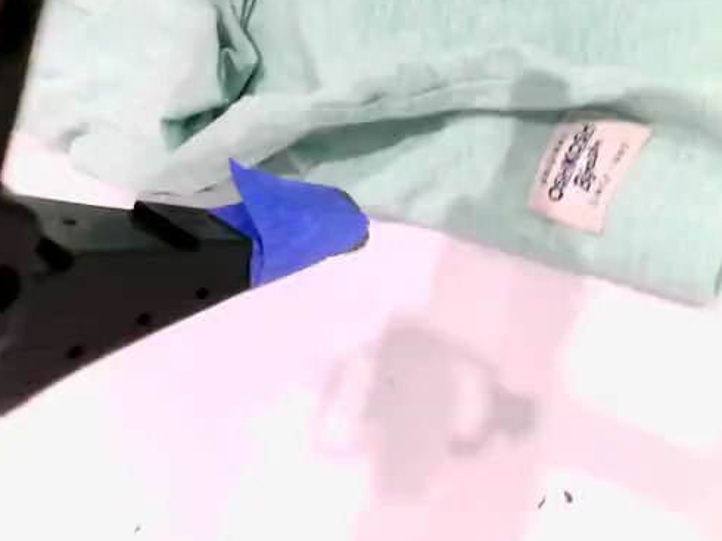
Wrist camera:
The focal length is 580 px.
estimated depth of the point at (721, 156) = 10.8 cm.
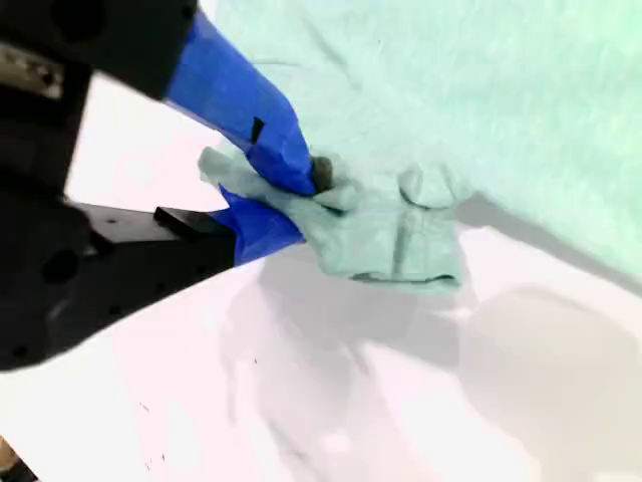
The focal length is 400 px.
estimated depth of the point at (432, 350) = 10.6 cm.
